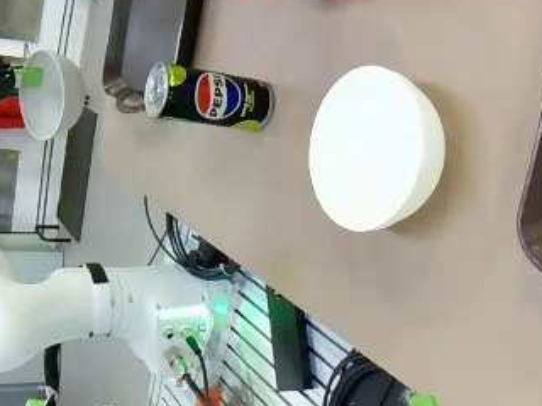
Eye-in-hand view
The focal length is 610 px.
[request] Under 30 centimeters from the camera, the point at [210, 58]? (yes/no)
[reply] No
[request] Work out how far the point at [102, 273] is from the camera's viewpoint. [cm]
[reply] 90.6 centimeters
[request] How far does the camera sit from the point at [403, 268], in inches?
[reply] 17.5 inches
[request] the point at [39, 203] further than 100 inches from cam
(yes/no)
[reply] Yes
